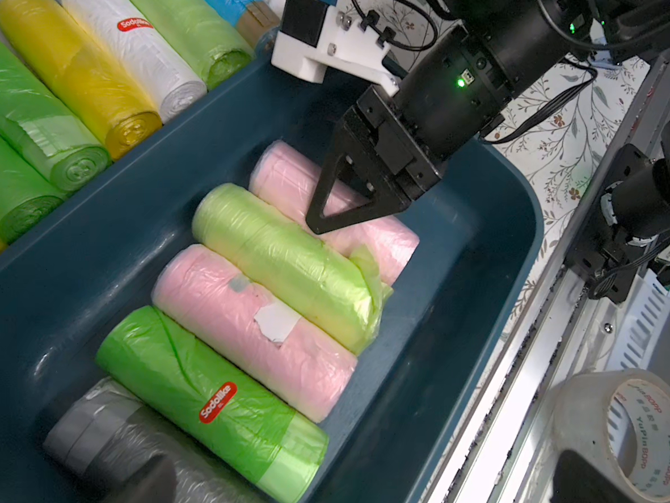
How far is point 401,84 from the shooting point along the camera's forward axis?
9.27 inches

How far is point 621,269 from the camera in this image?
1.212 feet

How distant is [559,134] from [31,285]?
0.50 metres

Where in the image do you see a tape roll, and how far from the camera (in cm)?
(643,434), 31.3 cm

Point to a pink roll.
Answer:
[255,328]

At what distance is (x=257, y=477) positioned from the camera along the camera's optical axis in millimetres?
227

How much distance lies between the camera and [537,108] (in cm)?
43.9

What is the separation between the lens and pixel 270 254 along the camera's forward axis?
0.842 ft

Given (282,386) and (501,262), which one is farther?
(501,262)

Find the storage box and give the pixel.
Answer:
(54, 281)

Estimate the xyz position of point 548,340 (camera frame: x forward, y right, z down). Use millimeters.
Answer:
(342, 200, 78)

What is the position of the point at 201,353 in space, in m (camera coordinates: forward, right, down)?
(0.238, -0.081, 0.059)

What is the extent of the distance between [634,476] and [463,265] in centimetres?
21.6

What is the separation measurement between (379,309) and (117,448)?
0.17 meters

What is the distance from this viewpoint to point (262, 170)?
286 mm

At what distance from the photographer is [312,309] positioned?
252 millimetres

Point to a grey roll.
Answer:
[183,494]

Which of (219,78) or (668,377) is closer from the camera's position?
(219,78)

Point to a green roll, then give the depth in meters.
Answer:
(207,386), 0.231 meters

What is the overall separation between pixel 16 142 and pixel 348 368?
0.26 meters

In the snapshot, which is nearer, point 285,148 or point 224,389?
point 224,389

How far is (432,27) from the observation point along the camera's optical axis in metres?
0.44
